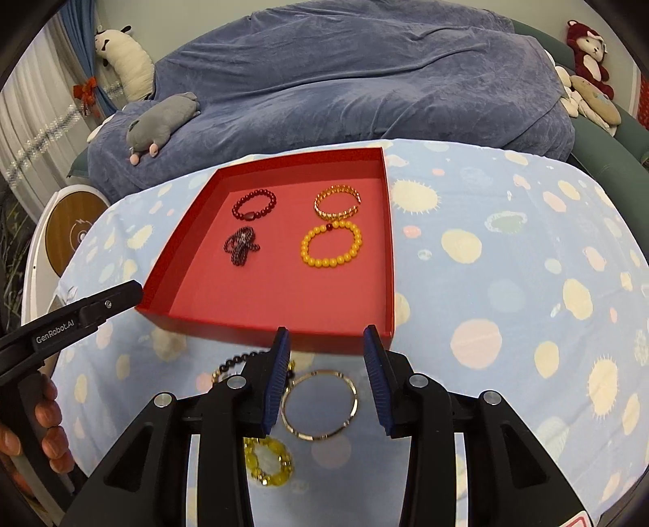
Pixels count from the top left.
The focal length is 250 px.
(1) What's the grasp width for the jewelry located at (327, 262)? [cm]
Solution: 6.6
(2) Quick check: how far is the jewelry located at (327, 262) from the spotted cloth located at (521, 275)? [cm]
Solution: 20.5
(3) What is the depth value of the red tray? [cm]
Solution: 26.1
